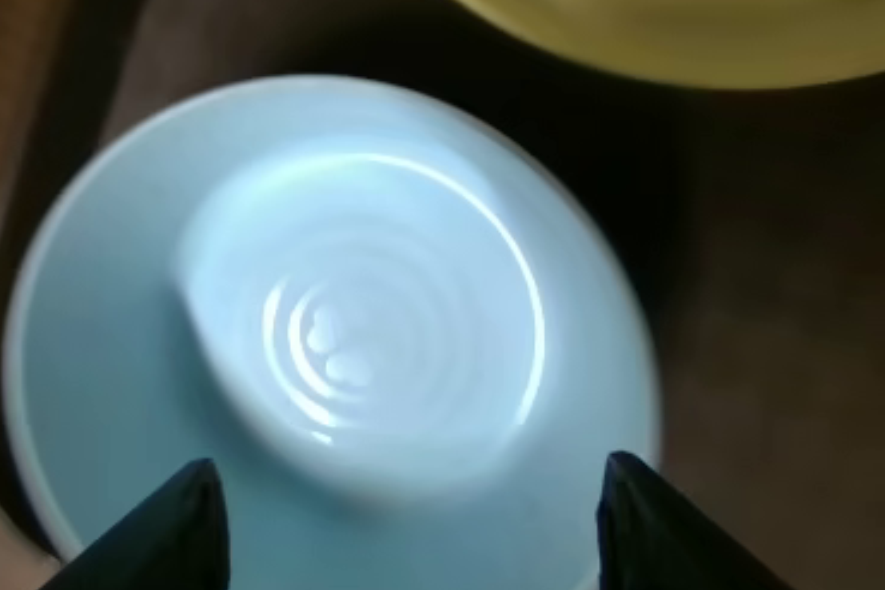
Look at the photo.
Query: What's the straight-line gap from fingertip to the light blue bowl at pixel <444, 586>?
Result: About 6.9 centimetres from the light blue bowl at pixel <444, 586>.
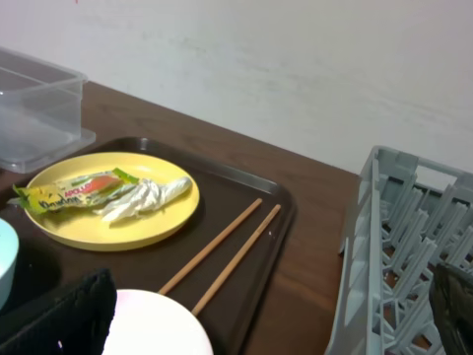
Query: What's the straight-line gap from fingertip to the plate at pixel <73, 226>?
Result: About 30.9 centimetres from the plate at pixel <73, 226>.
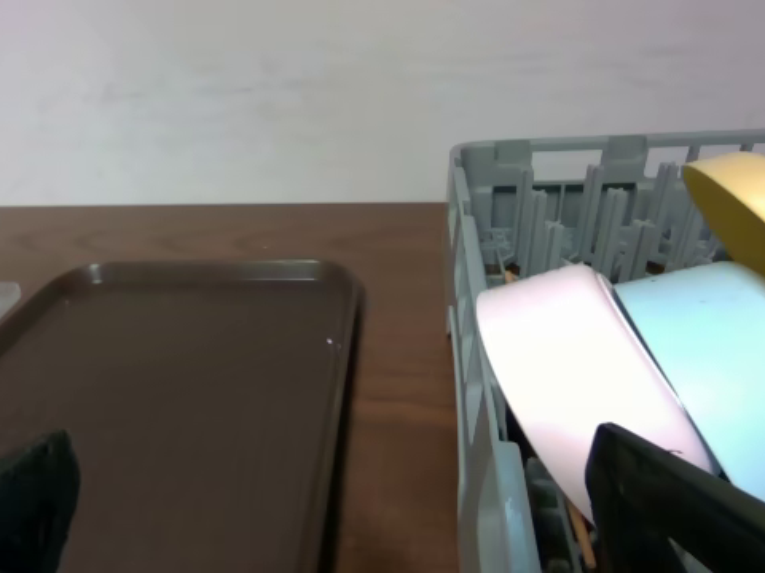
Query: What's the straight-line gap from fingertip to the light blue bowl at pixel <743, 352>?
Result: About 17.0 centimetres from the light blue bowl at pixel <743, 352>.
